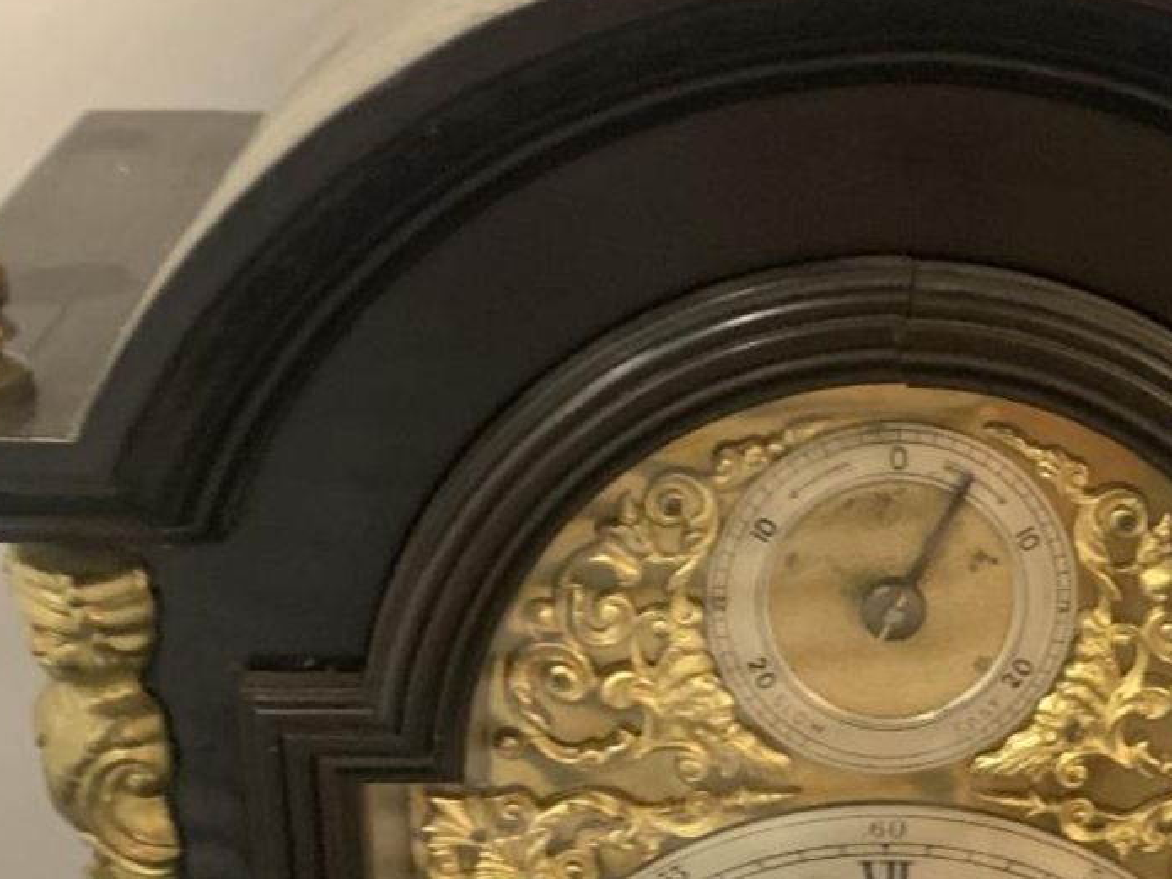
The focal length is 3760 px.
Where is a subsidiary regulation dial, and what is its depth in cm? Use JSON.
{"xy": [892, 598], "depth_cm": 61.7}
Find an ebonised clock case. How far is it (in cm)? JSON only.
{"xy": [336, 647], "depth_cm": 61.2}
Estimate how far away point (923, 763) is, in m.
0.633
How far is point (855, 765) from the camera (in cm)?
63.2
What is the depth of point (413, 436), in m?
0.595
